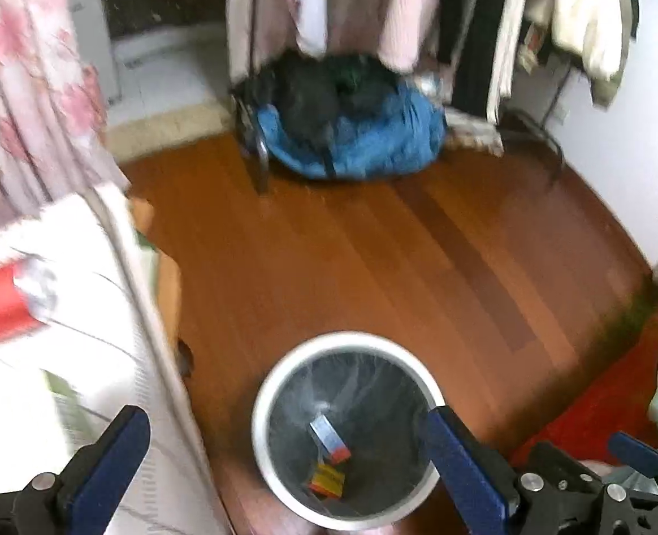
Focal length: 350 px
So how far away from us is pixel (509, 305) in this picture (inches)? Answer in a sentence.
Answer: That's 34.0 in.
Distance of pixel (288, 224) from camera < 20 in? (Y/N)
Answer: N
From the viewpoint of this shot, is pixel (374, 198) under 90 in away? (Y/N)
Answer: Y
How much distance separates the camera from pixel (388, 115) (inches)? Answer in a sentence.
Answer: It's about 34.9 in away.
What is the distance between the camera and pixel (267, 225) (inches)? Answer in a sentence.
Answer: Pixel (267, 225) sits about 34.9 in away.
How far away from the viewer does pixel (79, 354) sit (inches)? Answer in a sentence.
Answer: The camera is 8.4 in from pixel (79, 354).
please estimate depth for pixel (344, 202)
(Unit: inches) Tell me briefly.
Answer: Depth: 38.6 in.
